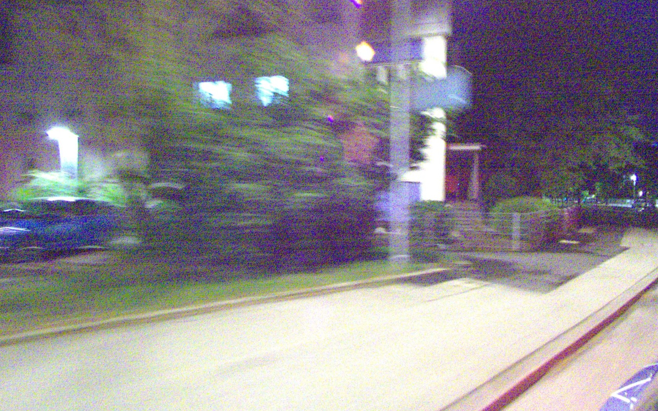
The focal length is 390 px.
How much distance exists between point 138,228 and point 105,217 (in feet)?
2.10

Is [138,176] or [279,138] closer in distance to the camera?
[138,176]

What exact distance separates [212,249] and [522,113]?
20.3 metres

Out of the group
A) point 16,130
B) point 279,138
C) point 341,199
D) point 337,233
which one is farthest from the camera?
point 16,130

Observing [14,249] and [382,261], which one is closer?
[382,261]

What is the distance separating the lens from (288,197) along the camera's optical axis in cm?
671

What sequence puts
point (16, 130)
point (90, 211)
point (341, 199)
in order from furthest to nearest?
1. point (16, 130)
2. point (90, 211)
3. point (341, 199)

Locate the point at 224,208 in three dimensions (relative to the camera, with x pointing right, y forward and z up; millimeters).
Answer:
(-1649, 6067, -49)

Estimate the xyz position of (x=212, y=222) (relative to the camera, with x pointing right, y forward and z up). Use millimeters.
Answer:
(-1848, 6141, -261)

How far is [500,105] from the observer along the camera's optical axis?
2227 centimetres

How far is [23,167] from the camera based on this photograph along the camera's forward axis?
20640mm

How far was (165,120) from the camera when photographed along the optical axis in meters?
5.71

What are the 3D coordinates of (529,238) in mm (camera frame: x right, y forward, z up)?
(6692, 13551, -1058)

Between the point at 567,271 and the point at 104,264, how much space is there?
8.93 meters

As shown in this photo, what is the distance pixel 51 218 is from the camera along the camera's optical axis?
942cm

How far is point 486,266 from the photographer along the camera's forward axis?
8.41 m

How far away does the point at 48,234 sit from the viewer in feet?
30.9

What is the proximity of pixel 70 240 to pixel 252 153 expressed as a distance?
685 cm

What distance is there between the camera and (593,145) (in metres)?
20.7

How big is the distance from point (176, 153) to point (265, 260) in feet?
8.43

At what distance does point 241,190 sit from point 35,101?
2058 cm

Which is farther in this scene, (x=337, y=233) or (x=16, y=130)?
(x=16, y=130)

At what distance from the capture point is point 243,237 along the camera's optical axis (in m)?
6.25
